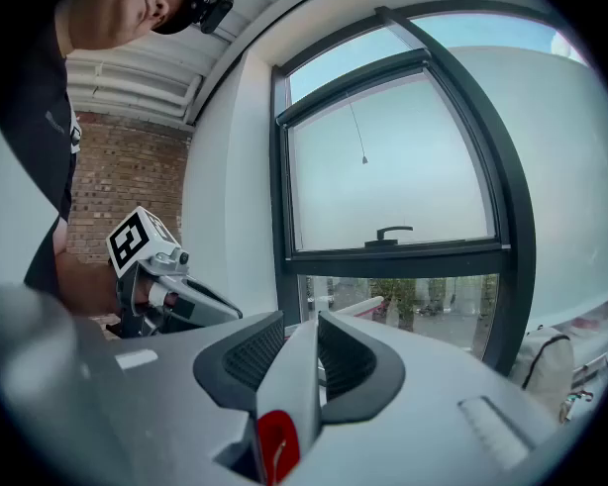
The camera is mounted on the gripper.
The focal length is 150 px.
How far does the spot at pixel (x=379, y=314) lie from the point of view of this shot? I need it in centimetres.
55.9 cm
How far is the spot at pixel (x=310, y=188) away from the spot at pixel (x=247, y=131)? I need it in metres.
0.445 m
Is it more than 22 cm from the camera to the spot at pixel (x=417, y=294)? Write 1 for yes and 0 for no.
1
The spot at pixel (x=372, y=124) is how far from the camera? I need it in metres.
0.519 m
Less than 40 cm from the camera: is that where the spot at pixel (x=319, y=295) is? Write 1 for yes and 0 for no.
0
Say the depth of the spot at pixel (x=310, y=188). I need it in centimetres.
72.9 cm
